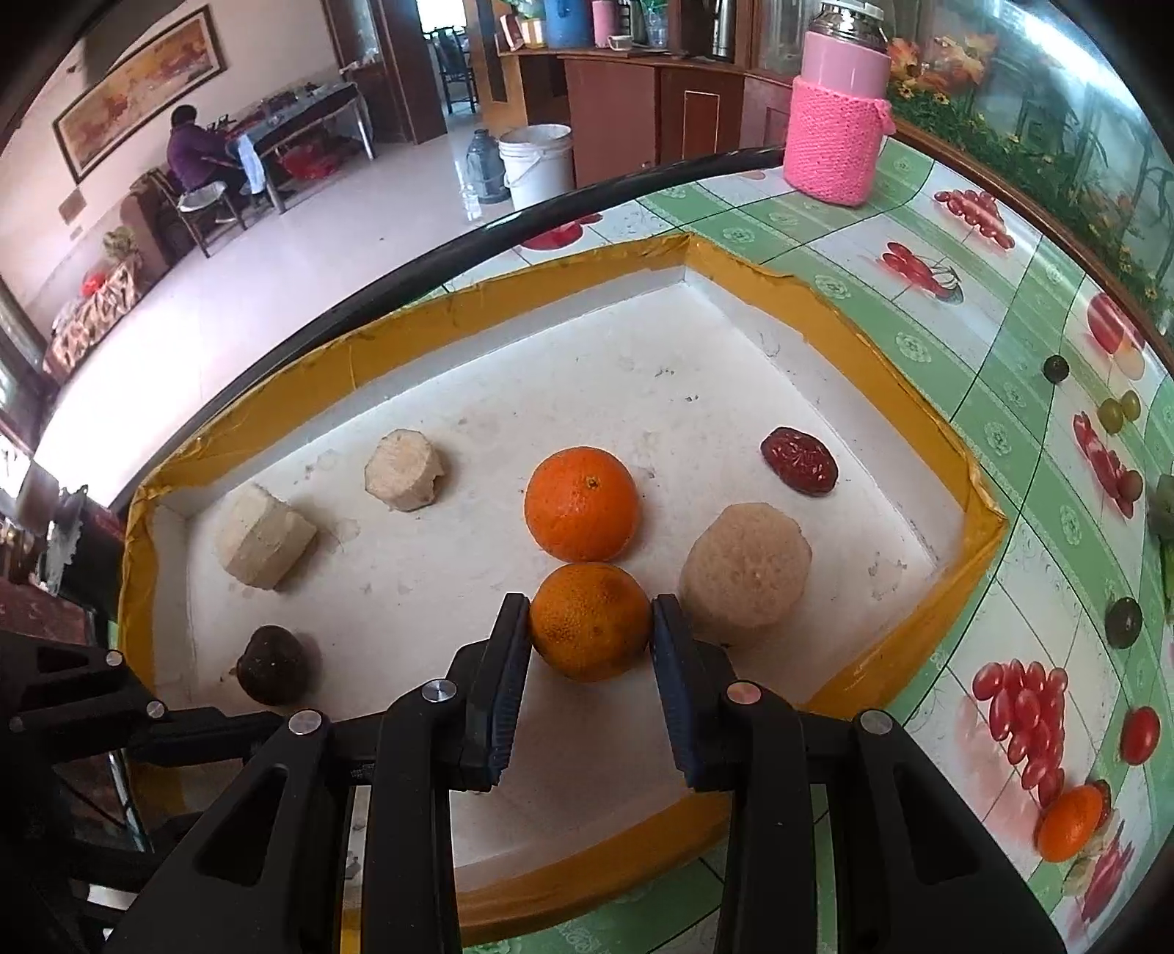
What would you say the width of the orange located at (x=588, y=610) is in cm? 3.0
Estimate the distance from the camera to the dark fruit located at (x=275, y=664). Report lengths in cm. 11.3
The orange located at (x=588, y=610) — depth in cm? 10.4
